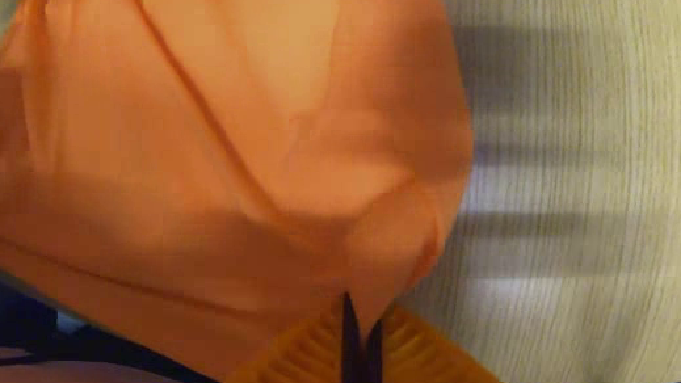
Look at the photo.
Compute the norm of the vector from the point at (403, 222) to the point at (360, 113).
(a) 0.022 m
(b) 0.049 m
b
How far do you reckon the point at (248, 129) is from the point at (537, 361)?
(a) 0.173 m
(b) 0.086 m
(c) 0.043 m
a
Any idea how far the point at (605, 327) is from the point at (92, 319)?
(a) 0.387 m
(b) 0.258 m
b
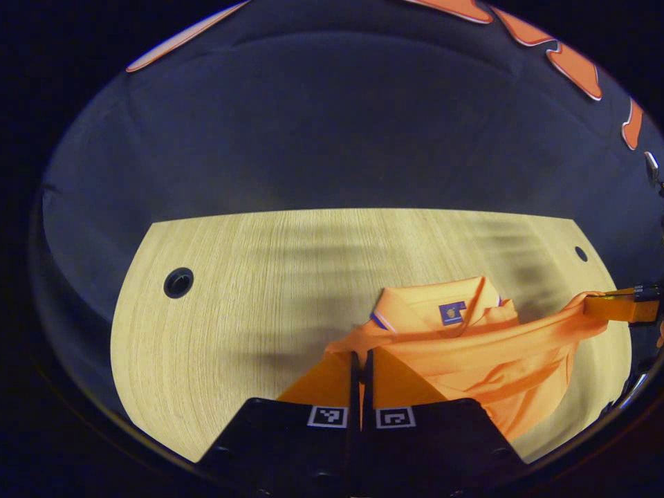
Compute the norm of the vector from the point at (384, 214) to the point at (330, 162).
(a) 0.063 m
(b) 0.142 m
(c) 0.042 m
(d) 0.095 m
b
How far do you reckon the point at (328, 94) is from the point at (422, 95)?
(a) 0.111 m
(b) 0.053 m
a
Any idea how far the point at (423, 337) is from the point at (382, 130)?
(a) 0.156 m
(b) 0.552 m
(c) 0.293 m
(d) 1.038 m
c
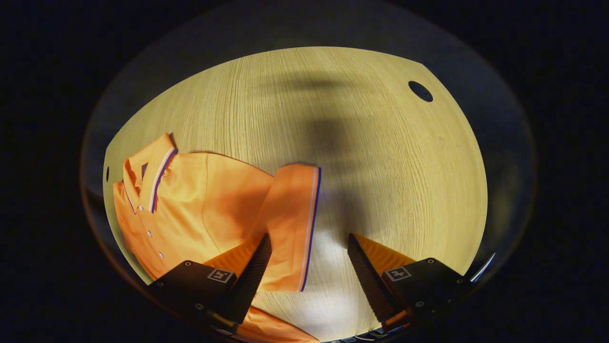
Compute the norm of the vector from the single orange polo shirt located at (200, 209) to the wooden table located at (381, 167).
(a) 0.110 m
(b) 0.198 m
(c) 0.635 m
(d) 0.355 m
b
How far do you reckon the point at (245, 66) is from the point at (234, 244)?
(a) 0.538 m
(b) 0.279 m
b
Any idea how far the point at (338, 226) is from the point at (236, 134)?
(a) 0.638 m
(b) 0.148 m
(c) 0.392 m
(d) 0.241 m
b
